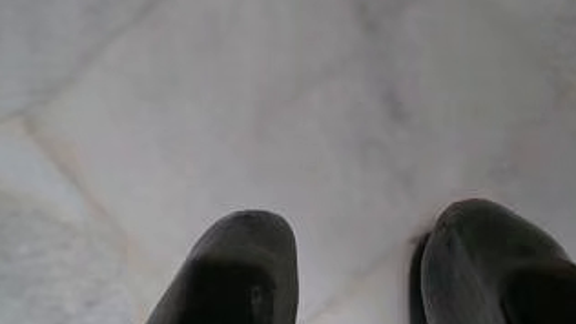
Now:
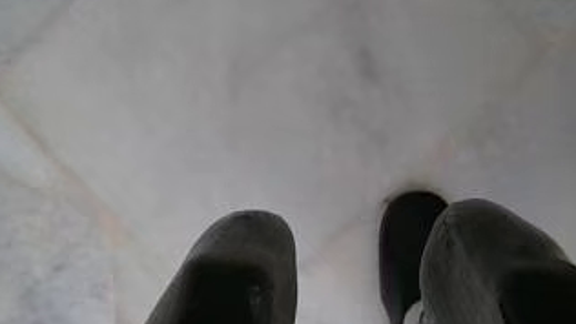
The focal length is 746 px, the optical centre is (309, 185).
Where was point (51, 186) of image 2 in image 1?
[83, 223]
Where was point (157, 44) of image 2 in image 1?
[189, 85]
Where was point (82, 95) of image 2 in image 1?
[115, 134]
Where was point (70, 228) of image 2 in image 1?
[100, 264]
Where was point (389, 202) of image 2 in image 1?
[415, 240]
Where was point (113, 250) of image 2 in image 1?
[143, 286]
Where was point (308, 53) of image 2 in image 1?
[336, 94]
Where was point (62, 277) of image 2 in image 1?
[92, 313]
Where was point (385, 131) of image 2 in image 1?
[411, 171]
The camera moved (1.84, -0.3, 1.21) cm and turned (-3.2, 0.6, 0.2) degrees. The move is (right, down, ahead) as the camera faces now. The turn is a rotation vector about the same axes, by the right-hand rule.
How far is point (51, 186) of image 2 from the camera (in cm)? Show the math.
In image 1: (83, 223)
Lens distortion: small
With the camera's turn undone = (83, 223) rotated by (3.2, -0.6, -0.2) degrees = (75, 182)
Shift in x = 75 − 51 = 24 px
Pixels from centre = 75 − 309 = -234 px
Depth = (focal length × move right − pixels from centre × move ahead) / shift = (746 × 1.84 − (-234) × 1.21) / 24 = (1372.64 − (-283.14)) / 24 = 1655.78 / 24 = 69.0 cm
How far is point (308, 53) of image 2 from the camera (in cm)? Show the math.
In image 1: (336, 94)
Lens distortion: small
With the camera's turn undone = (336, 94) rotated by (3.2, -0.6, -0.2) degrees = (328, 51)
Shift in x = 328 − 308 = 20 px
Pixels from centre = 328 − 309 = 19 px
Depth = (focal length × move right − pixels from centre × move ahead) / shift = (746 × 1.84 − 19 × 1.21) / 20 = (1372.64 − 22.99) / 20 = 1349.65 / 20 = 67.5 cm
